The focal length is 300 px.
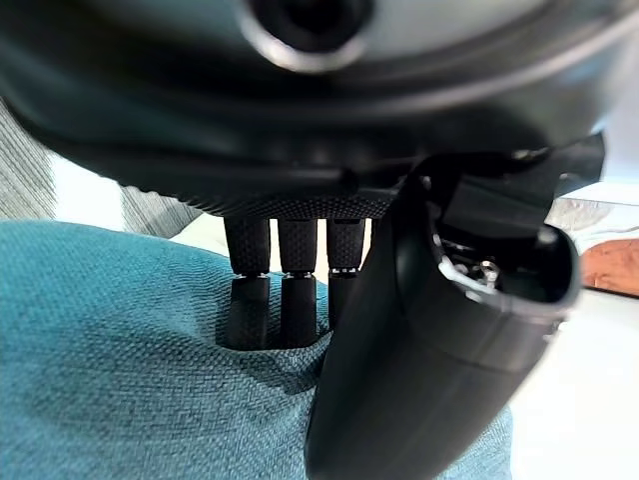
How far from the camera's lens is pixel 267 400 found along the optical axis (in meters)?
0.097

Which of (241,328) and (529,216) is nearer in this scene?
(529,216)

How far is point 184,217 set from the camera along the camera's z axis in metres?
0.656

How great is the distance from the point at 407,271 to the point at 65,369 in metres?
0.107

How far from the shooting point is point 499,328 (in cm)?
6.2

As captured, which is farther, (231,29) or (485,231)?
(485,231)

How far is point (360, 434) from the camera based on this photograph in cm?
8.9

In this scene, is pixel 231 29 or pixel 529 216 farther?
pixel 529 216

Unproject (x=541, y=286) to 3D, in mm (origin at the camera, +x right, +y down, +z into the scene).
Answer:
(44, 7, 65)

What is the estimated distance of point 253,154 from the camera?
6.3cm

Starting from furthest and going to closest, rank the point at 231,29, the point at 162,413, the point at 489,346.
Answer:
the point at 162,413 > the point at 489,346 > the point at 231,29

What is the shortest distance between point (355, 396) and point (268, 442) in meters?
0.035

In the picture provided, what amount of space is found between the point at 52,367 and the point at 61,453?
0.025 m

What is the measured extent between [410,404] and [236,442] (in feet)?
0.185

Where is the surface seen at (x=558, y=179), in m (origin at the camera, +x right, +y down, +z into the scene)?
(0.049, -0.016, 0.066)

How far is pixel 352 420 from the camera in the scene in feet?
0.293

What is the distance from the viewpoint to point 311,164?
0.217 feet

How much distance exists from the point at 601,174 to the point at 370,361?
0.072 metres

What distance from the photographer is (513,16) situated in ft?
0.140

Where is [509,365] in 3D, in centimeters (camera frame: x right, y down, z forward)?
(4.0, 2.6, 6.8)

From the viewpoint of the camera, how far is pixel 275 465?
0.098 meters

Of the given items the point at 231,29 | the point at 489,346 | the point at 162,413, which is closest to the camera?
the point at 231,29

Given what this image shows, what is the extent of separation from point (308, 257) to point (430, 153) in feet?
0.243
